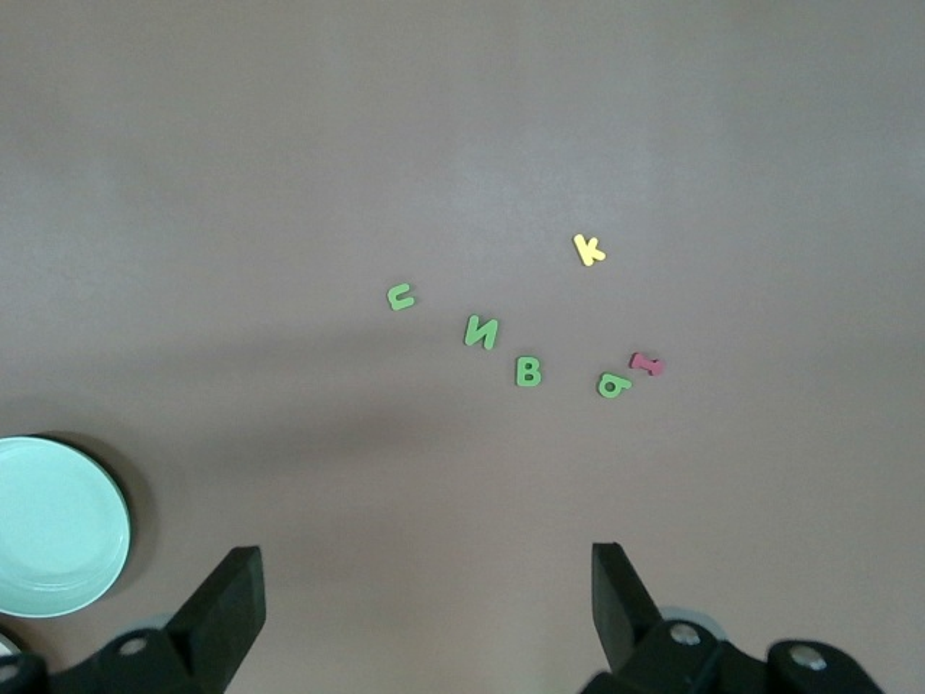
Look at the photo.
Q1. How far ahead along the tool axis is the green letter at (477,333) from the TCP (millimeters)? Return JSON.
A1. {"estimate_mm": 425}

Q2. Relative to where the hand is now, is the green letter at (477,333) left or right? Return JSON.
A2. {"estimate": "right"}

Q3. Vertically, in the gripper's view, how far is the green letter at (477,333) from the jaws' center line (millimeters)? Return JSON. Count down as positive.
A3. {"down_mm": -27}

